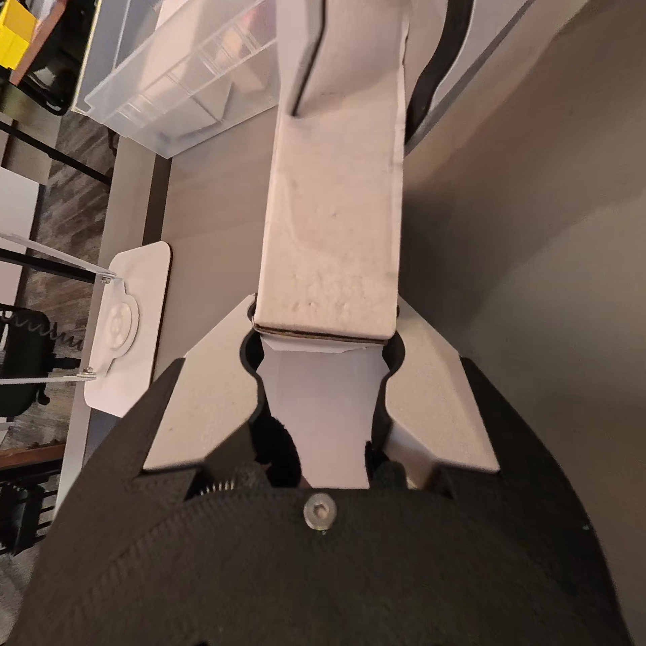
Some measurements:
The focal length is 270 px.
<question>Tell me which of point (x=603, y=506) and point (x=143, y=94) is more distant from the lens.</question>
<answer>Point (x=143, y=94)</answer>
<question>Tell me which of point (x=296, y=114) and point (x=398, y=414) is more distant from the lens.</question>
<answer>Point (x=296, y=114)</answer>
<question>Tell me which of point (x=58, y=253) and point (x=473, y=549) is more distant from the lens.</question>
<answer>Point (x=58, y=253)</answer>
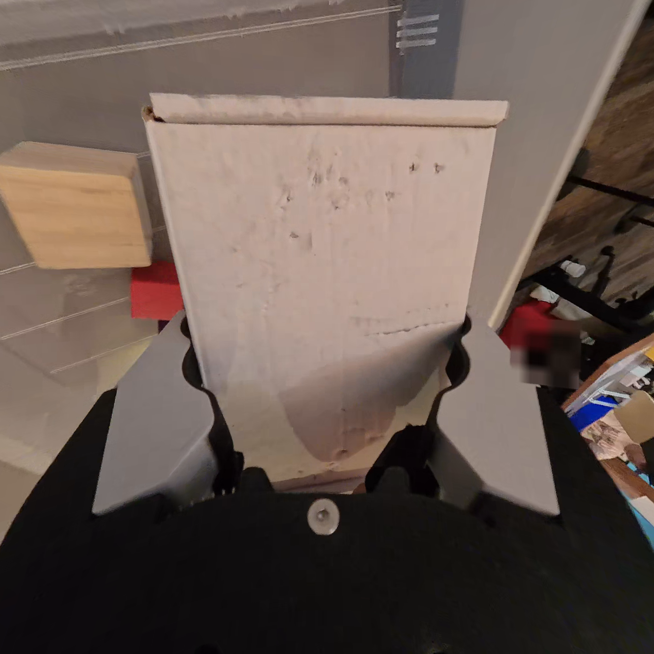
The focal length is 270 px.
<question>Tell me which of point (x=493, y=273) and point (x=633, y=147) is more distant from the lens.</question>
<answer>Point (x=633, y=147)</answer>
<question>Tell me which of point (x=453, y=478) and point (x=335, y=273) is more distant from the lens.</question>
<answer>Point (x=335, y=273)</answer>
<question>Tell me which of point (x=66, y=275) and point (x=426, y=275) is more distant from the lens.</question>
<answer>Point (x=66, y=275)</answer>
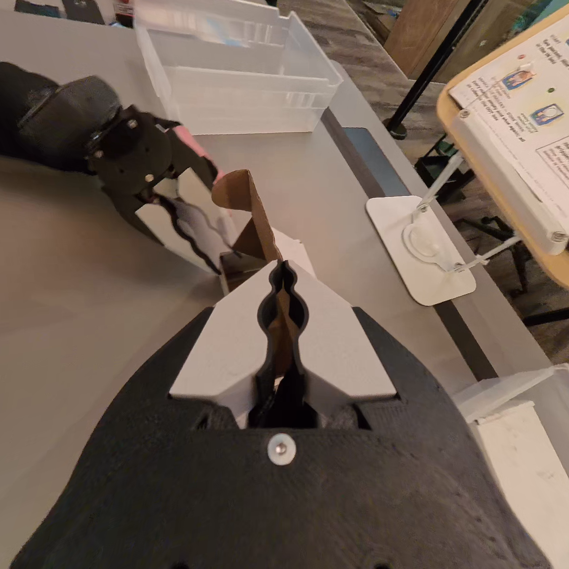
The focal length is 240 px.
<question>Tell me which of point (x=175, y=46) and point (x=561, y=507) is more distant from the lens.</question>
<answer>Point (x=175, y=46)</answer>
<question>Tell me which of point (x=52, y=444) and point (x=262, y=182) is more distant from the lens.</question>
<answer>Point (x=262, y=182)</answer>
<question>Tell me which of point (x=493, y=172) and point (x=292, y=184) is more distant from the lens.</question>
<answer>Point (x=292, y=184)</answer>
